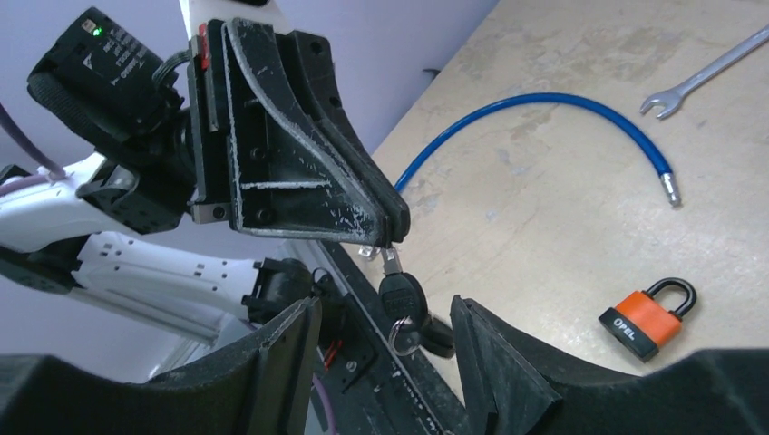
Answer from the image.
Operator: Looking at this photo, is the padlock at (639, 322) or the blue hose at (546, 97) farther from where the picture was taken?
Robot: blue hose
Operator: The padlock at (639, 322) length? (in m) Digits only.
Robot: 0.075
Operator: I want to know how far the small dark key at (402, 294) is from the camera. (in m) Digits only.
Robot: 0.151
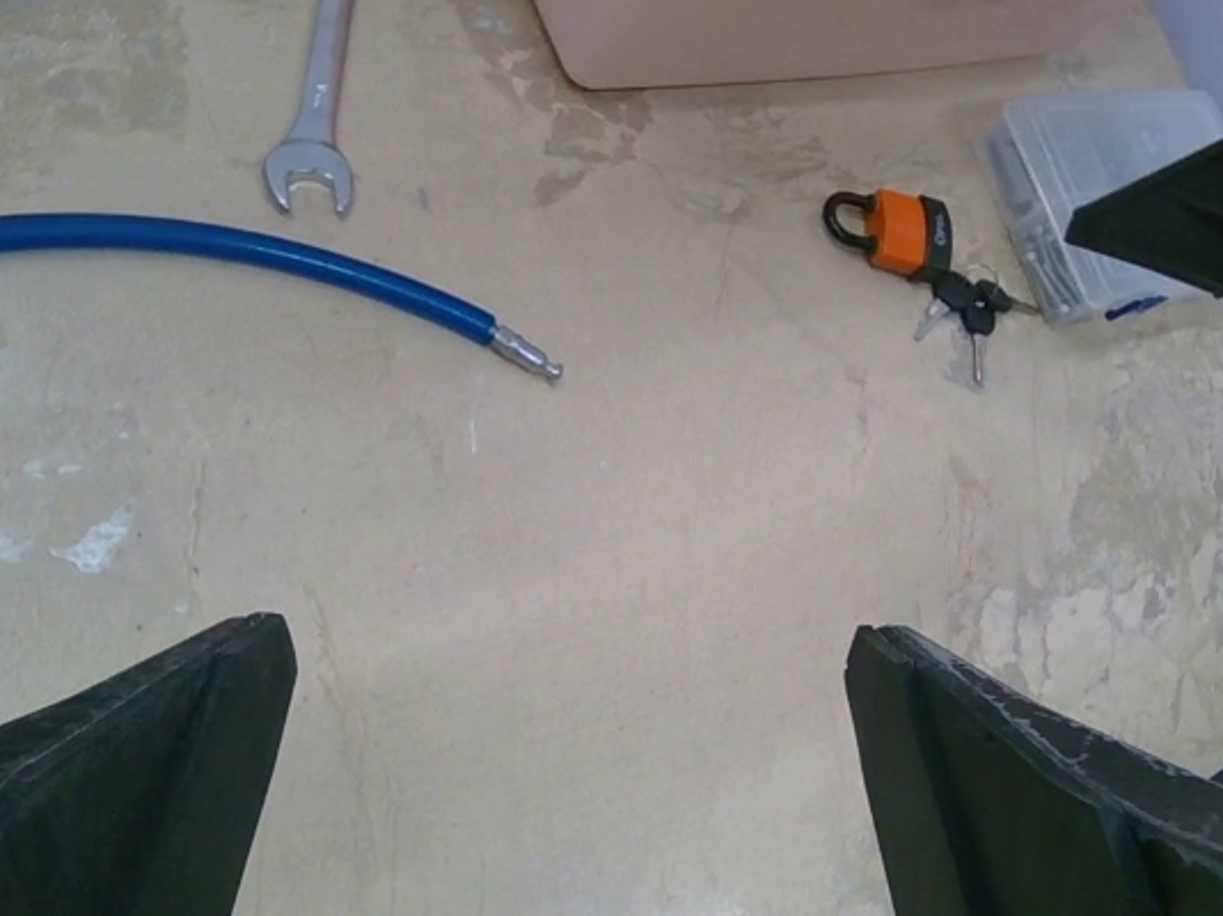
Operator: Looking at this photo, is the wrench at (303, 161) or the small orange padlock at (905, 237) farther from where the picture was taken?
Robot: small orange padlock
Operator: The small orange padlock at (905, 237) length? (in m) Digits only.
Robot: 0.072
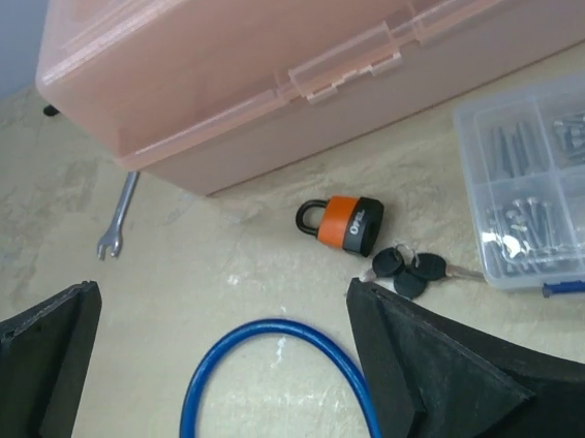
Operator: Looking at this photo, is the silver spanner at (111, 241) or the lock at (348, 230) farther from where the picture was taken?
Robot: silver spanner
